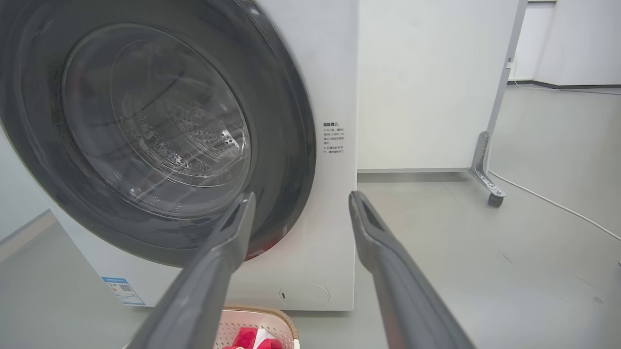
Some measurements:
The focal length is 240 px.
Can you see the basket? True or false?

True.

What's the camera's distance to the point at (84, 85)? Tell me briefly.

Looking through the camera, the point at (84, 85) is about 344 millimeters away.

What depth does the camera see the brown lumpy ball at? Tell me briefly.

I don't see a brown lumpy ball.

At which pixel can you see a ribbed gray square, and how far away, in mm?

I don't see any ribbed gray square in this image.

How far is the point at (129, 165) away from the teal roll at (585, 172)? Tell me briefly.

I can't tell, because I don't see any teal roll.

